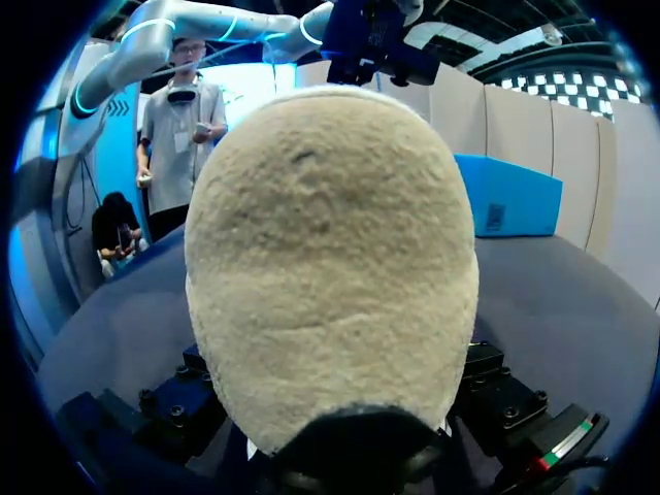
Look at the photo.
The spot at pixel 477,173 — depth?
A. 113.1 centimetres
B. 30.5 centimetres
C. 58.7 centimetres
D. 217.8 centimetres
B
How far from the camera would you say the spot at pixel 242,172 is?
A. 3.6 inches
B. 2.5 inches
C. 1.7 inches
C
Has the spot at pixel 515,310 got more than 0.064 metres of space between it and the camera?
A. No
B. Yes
B
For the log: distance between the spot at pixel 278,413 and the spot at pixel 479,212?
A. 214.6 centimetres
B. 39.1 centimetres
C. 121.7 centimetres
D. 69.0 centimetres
B
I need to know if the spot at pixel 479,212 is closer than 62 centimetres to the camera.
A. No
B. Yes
B
